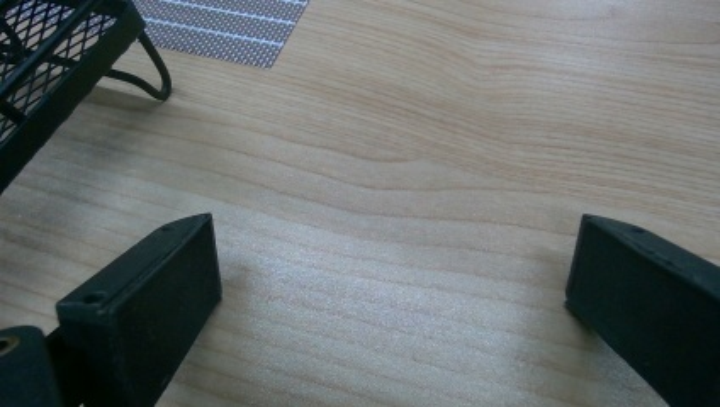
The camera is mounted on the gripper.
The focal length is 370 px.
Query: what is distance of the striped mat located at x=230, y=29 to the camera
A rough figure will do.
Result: approximately 6in
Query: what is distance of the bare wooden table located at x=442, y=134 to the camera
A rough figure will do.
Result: approximately 5in
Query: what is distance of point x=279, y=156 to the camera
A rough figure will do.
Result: approximately 5in
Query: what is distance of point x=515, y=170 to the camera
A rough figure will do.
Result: approximately 4in
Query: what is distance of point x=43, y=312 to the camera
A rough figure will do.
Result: approximately 4in
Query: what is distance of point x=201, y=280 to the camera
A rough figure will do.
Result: approximately 3in
